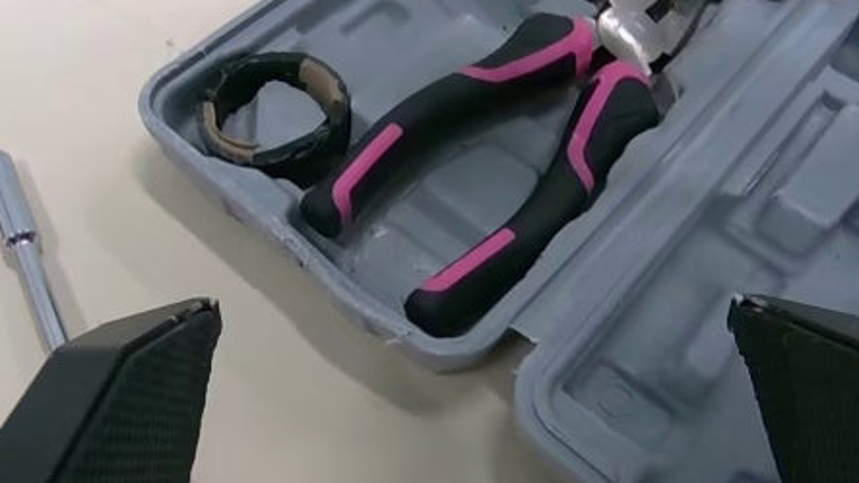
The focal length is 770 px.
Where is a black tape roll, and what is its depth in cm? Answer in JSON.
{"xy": [311, 156], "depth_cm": 20.7}
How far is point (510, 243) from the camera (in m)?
0.190
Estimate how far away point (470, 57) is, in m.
0.241
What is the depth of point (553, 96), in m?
0.229
